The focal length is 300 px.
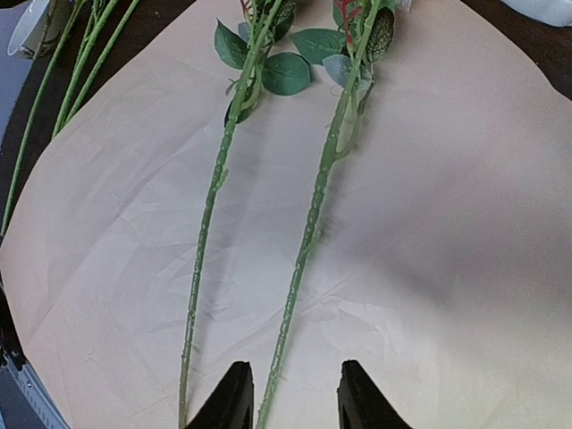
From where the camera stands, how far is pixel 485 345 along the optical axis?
0.456 feet

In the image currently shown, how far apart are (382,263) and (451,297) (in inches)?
1.78

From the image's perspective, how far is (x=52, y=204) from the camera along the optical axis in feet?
0.82

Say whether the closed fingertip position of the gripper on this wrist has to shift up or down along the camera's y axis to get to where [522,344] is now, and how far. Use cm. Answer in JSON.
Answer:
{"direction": "down", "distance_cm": 2.4}

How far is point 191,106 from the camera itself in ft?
0.68

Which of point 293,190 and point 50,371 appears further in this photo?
point 50,371

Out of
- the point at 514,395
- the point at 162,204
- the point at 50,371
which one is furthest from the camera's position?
the point at 50,371

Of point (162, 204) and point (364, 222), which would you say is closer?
point (364, 222)

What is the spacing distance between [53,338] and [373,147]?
357mm

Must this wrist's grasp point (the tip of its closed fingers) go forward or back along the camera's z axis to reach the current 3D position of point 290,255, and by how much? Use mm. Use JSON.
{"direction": "forward", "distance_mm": 85}

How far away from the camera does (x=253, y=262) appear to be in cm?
18.3

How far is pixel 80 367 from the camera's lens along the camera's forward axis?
22.3cm

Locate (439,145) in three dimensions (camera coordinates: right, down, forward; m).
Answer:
(0.086, -0.039, 0.158)

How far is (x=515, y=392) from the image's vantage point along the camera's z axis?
12.8 centimetres

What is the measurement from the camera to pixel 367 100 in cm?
17.2

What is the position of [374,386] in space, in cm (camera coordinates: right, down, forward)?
(2.3, 4.8, 7.2)

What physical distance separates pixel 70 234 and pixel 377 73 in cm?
29.3

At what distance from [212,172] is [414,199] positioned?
0.421 feet

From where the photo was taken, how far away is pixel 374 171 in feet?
0.55

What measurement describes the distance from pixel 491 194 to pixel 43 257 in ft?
1.31

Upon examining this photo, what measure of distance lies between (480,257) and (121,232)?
0.819 ft

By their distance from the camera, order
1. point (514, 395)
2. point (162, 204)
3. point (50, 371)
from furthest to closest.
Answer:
1. point (50, 371)
2. point (162, 204)
3. point (514, 395)

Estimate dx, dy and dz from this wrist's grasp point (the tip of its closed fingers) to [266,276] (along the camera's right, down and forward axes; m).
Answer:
(-0.016, -0.016, 0.087)

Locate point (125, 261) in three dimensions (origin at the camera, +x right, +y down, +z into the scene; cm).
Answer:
(-12.9, 3.8, 21.2)

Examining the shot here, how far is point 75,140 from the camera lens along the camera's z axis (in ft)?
0.81

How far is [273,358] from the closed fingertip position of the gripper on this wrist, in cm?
9.0

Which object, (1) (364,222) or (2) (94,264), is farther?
(2) (94,264)
